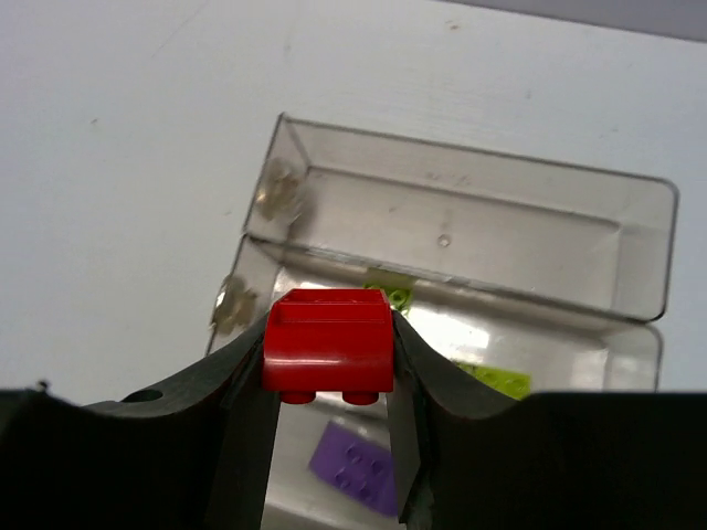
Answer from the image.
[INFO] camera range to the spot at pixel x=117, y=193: 13.5 inches
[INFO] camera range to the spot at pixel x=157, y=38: 14.6 inches
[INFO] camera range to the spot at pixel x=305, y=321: 4.4 inches
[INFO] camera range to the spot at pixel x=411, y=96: 12.8 inches
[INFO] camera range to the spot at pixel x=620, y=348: 10.1 inches
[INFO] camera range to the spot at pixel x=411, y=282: 10.0 inches
